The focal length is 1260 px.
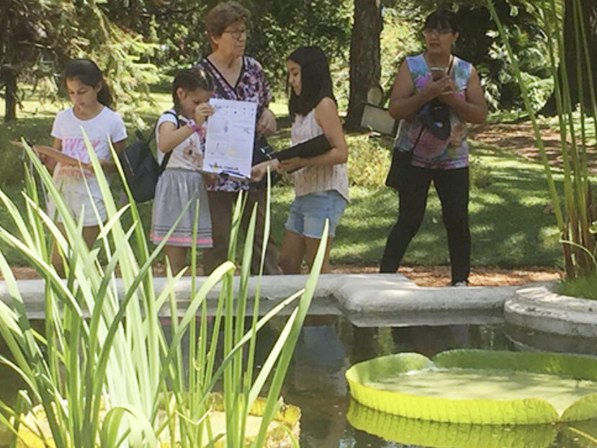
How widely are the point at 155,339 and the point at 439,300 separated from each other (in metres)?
2.80

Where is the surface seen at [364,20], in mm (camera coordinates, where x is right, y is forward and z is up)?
(898, 17274, 2789)

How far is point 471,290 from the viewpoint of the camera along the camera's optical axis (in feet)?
17.2

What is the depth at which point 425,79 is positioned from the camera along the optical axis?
6132 mm

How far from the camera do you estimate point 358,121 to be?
1711 centimetres

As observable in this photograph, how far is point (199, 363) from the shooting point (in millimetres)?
2589

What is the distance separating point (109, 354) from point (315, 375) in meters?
1.81

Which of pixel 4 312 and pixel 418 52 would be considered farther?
pixel 418 52

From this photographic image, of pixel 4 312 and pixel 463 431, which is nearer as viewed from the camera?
pixel 4 312

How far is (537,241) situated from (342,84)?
53.1 ft

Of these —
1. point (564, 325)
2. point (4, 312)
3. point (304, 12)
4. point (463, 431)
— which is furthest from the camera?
point (304, 12)

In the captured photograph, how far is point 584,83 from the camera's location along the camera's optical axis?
20.7 metres

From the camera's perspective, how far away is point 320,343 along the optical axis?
4.74 meters

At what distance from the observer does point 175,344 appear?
241 cm

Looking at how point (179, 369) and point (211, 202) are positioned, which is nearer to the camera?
point (179, 369)

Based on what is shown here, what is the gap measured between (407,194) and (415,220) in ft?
0.46

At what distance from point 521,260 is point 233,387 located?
710 centimetres

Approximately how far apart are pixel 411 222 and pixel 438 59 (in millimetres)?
834

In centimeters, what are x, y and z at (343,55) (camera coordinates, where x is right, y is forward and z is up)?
(95, 2651, 354)

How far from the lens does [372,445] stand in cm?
345

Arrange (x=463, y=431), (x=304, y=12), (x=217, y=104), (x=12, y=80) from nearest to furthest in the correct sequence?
(x=463, y=431) < (x=217, y=104) < (x=12, y=80) < (x=304, y=12)

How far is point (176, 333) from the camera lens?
2.40 meters

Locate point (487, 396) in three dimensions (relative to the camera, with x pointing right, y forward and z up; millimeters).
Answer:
(579, 3859, -529)
